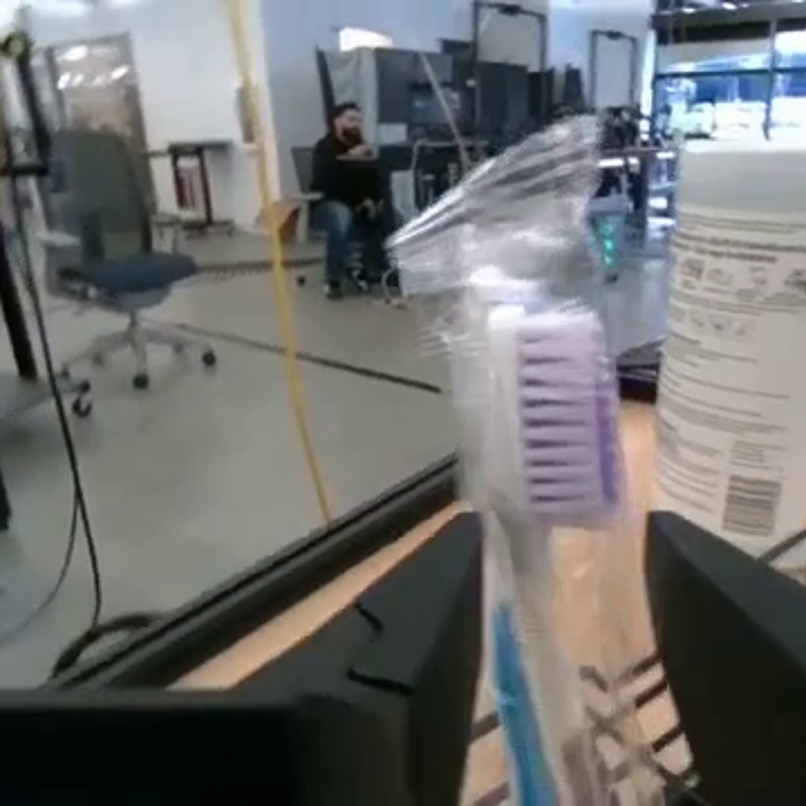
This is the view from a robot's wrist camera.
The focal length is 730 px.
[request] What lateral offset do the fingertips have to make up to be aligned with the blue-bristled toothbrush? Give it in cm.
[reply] 0.2cm left.
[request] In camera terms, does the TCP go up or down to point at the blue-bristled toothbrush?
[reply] Up.
